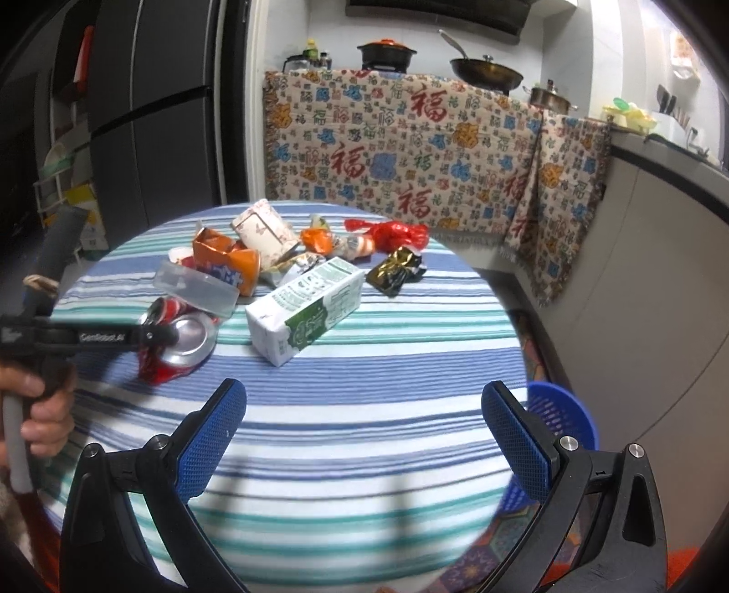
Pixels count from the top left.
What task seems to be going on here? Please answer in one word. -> Cleaning
Say which is nearer to the lens: the spot @ (x=565, y=419) or the spot at (x=442, y=367). -> The spot at (x=442, y=367)
Which is the more distant of the spot at (x=489, y=179) and the spot at (x=260, y=106)? -> The spot at (x=489, y=179)
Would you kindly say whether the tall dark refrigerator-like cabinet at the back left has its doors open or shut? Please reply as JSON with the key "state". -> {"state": "shut"}
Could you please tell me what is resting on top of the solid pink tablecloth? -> The tablecloth is striped, not pink; litter-like packaging is on it.
